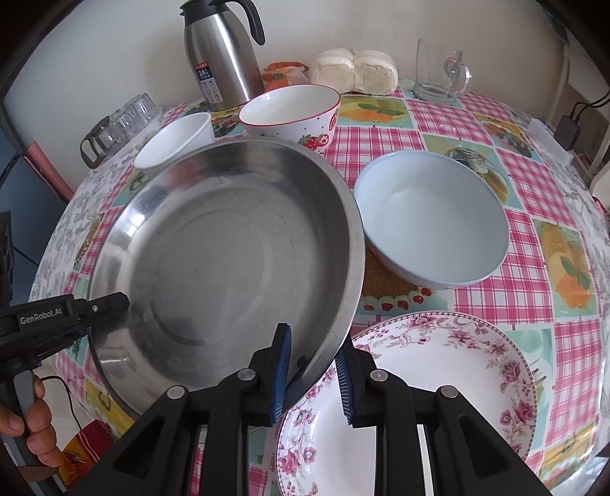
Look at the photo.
What's the camera depth reading for the spot at pixel x=134, y=267? Tell me briefly. The z-distance from the camera to the spot at pixel x=134, y=267 is 0.179 metres.
What's the camera depth reading for the spot at pixel x=216, y=327? Tell me briefly. The z-distance from the camera to the spot at pixel x=216, y=327 is 0.150 metres.
What's the camera depth reading for the spot at pixel x=175, y=202? Tell me briefly. The z-distance from the camera to the spot at pixel x=175, y=202 is 0.198 metres.
What's the camera depth reading for the spot at pixel x=306, y=366? Tell me briefly. The z-distance from the camera to the spot at pixel x=306, y=366 is 0.100 metres.
What's the camera depth reading for the spot at pixel x=485, y=174? Tell me briefly. The z-distance from the camera to the spot at pixel x=485, y=174 is 0.204 metres.
What's the camera depth reading for the spot at pixel x=420, y=308? Tell me briefly. The z-distance from the camera to the spot at pixel x=420, y=308 is 0.158 metres.
